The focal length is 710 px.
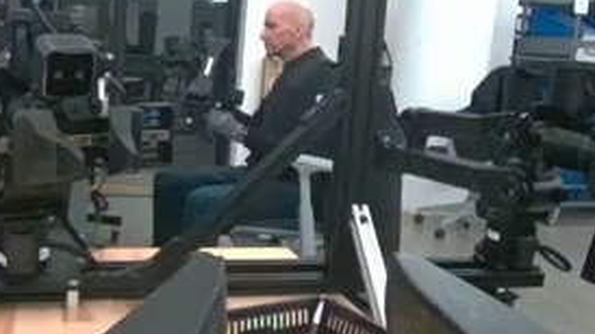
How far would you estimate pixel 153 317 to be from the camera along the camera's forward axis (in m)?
0.08

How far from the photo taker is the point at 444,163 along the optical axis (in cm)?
90.7

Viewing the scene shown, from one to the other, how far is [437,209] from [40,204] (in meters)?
3.38

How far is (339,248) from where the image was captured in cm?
81.8

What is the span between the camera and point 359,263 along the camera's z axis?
2.551 feet

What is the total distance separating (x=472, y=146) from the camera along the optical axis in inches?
35.94

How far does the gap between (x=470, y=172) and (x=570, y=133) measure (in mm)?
128

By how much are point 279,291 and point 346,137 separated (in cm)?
19.1

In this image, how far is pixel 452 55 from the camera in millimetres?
4301

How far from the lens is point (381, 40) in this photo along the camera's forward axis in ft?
2.58

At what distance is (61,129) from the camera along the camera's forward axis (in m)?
0.59

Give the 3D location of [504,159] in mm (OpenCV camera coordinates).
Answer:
(253, -10, 883)

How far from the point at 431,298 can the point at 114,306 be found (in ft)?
2.21

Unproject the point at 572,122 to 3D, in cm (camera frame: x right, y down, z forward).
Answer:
(31.5, -5.1, 83.0)

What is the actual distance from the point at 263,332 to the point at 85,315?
196 mm

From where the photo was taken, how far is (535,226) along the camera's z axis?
2.959 ft

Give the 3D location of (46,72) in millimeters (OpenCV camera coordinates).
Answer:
(-209, -79, 573)
